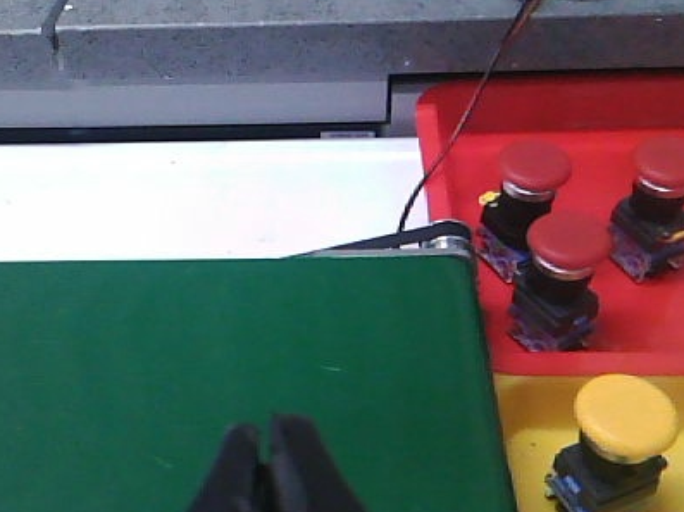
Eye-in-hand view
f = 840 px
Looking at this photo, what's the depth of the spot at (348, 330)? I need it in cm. 38.3 centimetres.
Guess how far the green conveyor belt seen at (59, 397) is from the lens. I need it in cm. 35.7 centimetres.
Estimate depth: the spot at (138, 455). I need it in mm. 337 millimetres.
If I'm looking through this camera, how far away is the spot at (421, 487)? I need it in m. 0.326 metres.
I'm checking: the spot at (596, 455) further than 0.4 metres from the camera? No.
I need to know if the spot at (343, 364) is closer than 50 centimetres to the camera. Yes.
